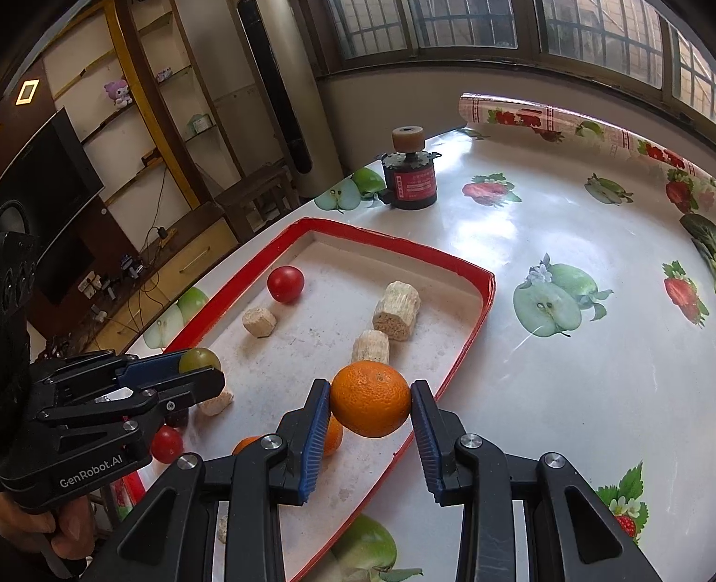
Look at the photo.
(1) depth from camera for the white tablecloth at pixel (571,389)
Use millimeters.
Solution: 143 mm.
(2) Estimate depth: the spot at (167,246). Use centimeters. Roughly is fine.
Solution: 151 cm.
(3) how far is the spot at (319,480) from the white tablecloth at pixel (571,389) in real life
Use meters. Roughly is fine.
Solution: 0.17 m.
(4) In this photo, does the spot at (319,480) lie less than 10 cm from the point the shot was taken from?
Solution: No.
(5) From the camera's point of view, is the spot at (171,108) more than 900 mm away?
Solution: Yes.
